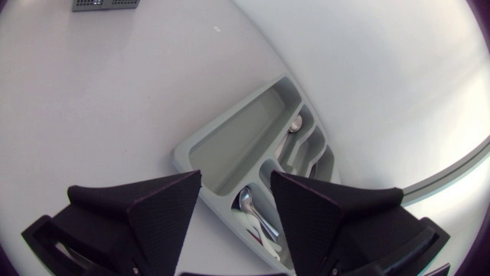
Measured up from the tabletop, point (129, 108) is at 0.0 centimetres.
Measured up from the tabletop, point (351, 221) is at 18.9 centimetres.
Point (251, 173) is 4.1 centimetres above the tabletop.
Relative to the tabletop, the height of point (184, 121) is 0.0 centimetres.
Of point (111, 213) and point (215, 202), point (111, 213) is higher.
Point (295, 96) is 4.6 centimetres above the tabletop.
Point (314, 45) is 13.9 centimetres above the tabletop.
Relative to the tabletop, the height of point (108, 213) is 14.0 centimetres.
